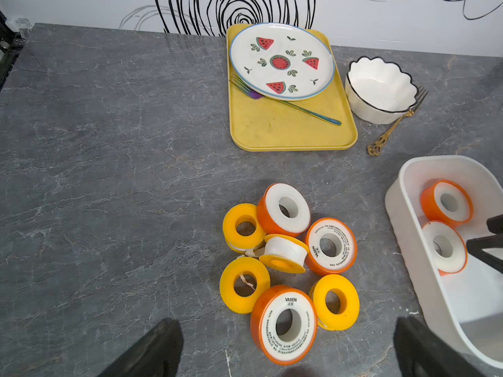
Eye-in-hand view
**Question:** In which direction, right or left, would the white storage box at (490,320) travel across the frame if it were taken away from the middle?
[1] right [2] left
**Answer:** 1

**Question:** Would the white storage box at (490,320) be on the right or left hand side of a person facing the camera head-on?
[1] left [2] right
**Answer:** 1

